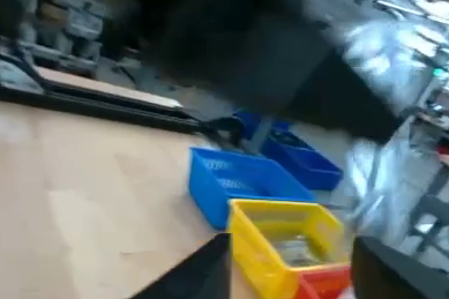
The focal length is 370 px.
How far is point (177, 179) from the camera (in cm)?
50.9
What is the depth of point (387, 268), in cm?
8.2
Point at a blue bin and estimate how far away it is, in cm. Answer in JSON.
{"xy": [309, 165], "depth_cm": 332.7}
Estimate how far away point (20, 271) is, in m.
0.28
